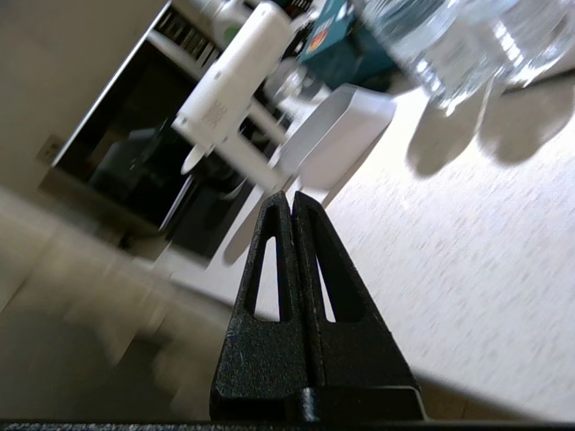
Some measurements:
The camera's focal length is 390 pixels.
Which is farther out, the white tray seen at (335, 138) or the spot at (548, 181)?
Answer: the white tray seen at (335, 138)
